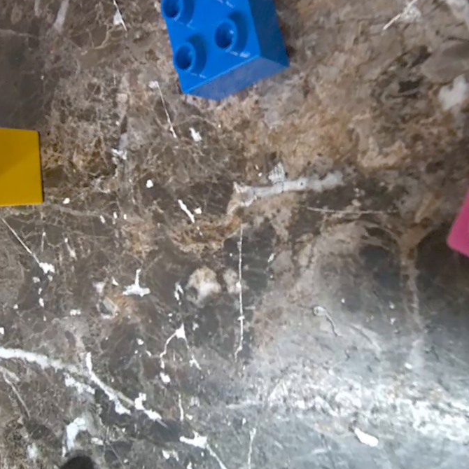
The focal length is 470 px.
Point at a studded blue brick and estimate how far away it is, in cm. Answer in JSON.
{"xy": [227, 40], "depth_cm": 14.4}
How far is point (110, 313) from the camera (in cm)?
20.7
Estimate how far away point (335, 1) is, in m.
0.15
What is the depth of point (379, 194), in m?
0.15
